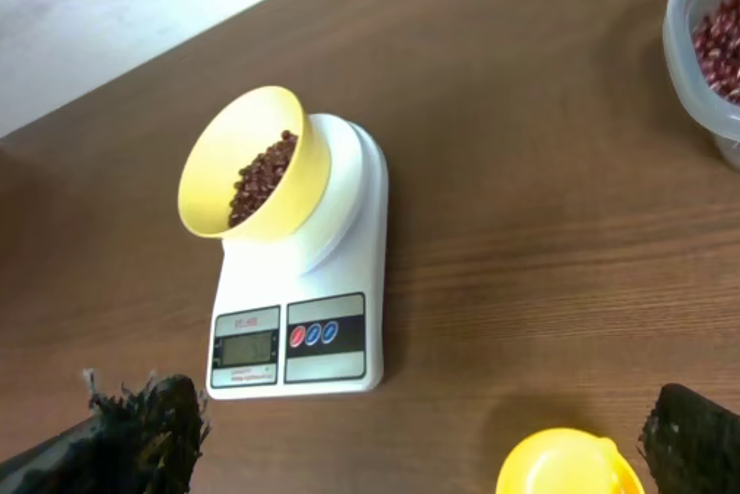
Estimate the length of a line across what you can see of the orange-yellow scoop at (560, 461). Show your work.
Physical size ≈ 5.4 cm
Edge pixels: (505, 461), (625, 461)
Apparent size = 625 − 505 = 120 px
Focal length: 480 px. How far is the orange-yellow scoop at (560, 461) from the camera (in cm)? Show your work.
Depth = focal length × physical size / apparent size = 480 × 5.4 / 120 = 21.6 cm
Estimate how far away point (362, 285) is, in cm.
31.7
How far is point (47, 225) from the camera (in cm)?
63.2
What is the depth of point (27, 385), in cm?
50.0
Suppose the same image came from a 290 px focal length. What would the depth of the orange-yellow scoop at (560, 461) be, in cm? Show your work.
Depth = focal length × physical size / apparent size = 290 × 5.4 / 120 = 13.1 cm
